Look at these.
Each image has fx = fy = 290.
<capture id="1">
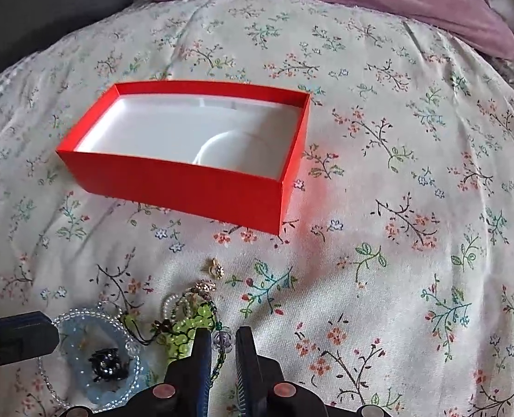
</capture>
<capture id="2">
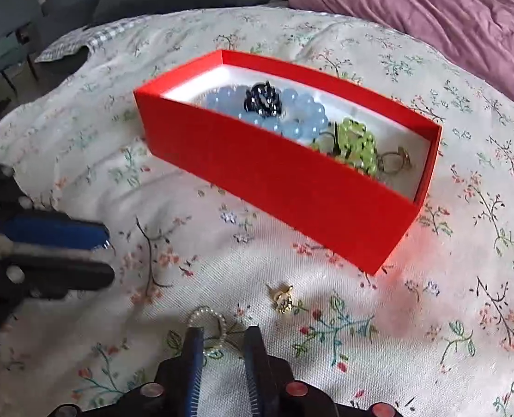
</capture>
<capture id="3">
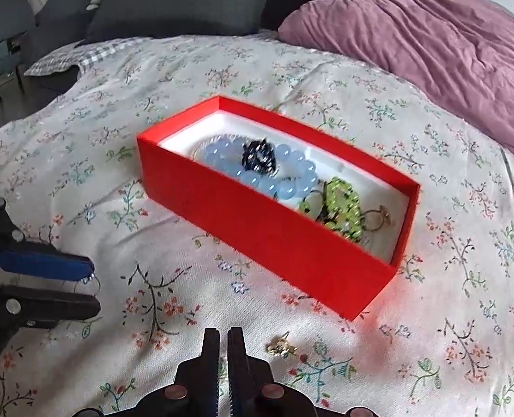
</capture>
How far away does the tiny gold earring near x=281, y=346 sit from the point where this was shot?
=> 13.9 centimeters
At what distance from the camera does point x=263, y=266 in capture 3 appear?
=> 17.7 centimeters
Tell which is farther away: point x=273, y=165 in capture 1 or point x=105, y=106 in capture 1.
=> point x=105, y=106 in capture 1
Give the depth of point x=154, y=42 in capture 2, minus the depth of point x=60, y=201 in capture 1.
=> 23.3 centimeters
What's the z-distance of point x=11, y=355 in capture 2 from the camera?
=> 9.6 centimeters
